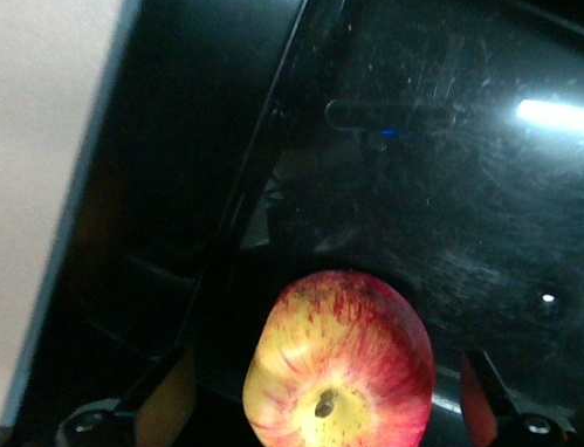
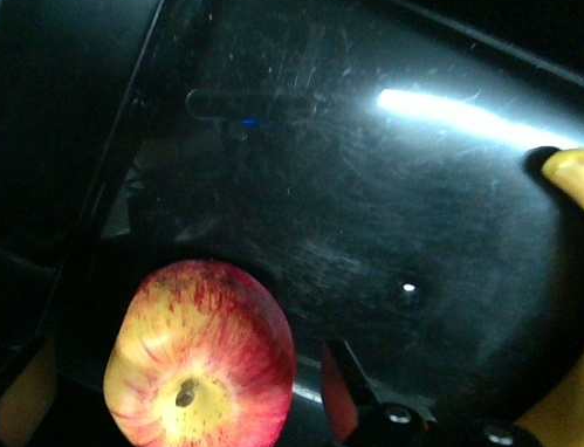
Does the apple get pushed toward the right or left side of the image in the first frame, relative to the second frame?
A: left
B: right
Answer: B
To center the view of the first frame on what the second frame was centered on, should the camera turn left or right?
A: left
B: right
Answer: B
